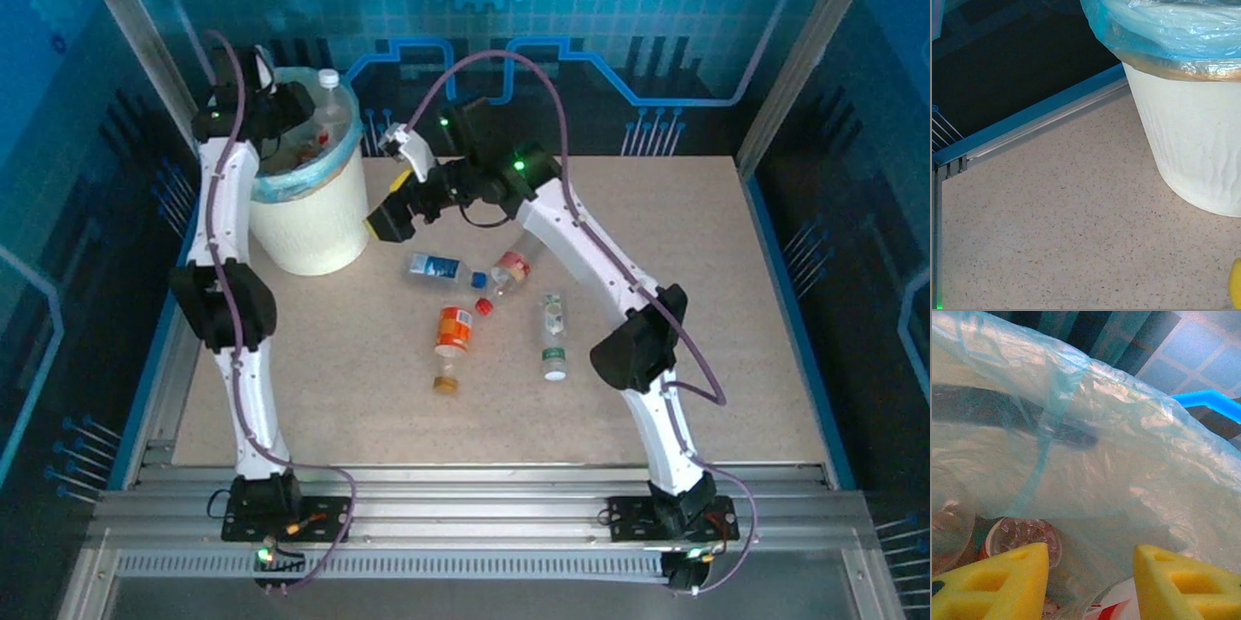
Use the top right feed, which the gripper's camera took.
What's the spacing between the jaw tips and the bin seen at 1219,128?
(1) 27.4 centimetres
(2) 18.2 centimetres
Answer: 2
